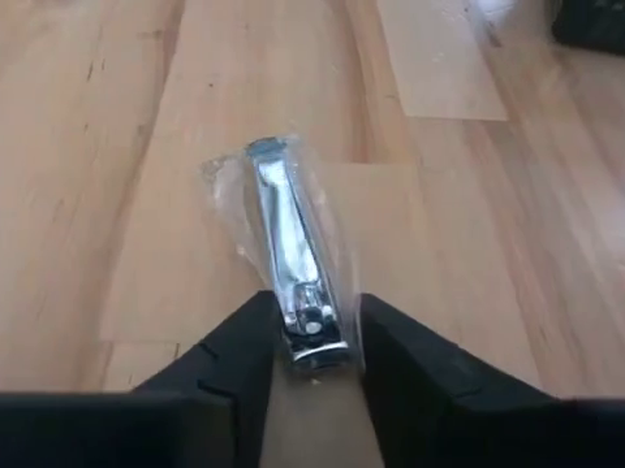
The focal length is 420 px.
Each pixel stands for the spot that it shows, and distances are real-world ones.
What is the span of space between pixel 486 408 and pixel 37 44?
18.8 centimetres

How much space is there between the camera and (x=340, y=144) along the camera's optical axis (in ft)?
0.46

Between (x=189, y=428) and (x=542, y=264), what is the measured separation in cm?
11.3

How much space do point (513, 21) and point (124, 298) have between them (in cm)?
19.6

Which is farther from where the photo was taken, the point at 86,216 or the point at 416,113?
the point at 416,113

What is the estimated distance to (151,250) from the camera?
0.11 meters

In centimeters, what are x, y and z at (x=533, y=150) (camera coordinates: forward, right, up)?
(14.8, 7.4, 2.8)

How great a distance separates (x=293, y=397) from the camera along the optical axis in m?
0.09

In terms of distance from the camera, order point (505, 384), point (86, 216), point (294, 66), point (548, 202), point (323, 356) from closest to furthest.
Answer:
point (505, 384), point (323, 356), point (86, 216), point (548, 202), point (294, 66)

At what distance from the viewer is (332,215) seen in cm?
12.3

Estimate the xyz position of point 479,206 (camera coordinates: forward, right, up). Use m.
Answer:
(0.132, 0.050, 0.008)

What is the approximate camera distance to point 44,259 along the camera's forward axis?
107 mm

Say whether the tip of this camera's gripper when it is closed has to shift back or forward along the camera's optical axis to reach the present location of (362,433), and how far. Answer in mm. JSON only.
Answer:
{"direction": "back", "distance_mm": 18}

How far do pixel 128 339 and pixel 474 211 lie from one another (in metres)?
0.10

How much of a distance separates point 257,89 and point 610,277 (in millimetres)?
125

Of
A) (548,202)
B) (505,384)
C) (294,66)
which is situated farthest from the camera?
(294,66)

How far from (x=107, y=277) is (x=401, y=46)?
14.3 centimetres

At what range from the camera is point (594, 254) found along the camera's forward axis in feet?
0.41

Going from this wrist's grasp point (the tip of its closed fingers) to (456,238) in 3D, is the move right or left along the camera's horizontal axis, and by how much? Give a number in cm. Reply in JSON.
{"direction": "right", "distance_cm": 3.8}

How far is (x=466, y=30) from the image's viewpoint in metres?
0.18

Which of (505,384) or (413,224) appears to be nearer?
(505,384)

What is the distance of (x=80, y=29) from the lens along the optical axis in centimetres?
16.2

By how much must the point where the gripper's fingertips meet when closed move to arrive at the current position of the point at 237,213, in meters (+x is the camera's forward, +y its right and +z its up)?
(0.005, -0.023, 0.024)

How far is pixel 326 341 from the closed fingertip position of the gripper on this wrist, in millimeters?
17

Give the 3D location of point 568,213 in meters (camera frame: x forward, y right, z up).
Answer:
(0.134, 0.077, 0.006)

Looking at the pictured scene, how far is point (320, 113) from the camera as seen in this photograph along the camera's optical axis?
0.485 feet

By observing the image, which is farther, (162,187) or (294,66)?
(294,66)
